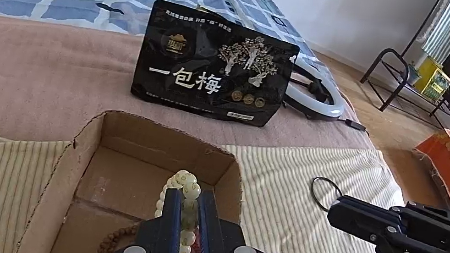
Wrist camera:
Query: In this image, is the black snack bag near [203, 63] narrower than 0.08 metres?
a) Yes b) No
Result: b
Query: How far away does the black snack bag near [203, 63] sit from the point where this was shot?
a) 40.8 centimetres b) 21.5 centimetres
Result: a
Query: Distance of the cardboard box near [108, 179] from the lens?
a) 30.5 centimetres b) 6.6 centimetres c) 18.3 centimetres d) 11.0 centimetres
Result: a
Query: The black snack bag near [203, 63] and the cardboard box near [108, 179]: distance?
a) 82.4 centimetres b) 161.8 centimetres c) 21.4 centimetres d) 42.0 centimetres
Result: c
